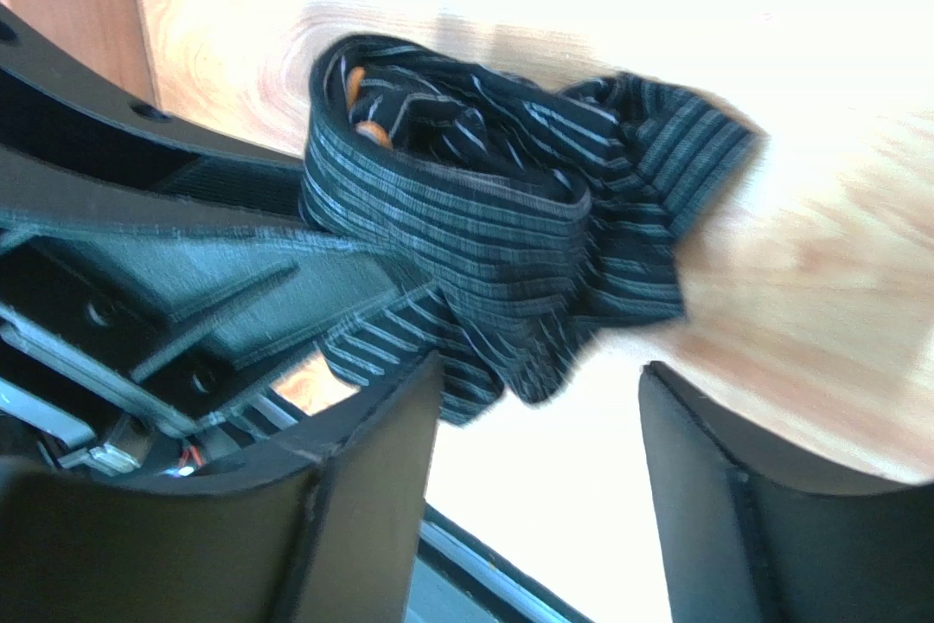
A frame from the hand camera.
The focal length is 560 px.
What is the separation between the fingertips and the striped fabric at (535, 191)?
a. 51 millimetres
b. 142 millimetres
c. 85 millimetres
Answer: a.
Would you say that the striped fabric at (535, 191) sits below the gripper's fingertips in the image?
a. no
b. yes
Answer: a.
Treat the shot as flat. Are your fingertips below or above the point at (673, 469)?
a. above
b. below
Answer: a.
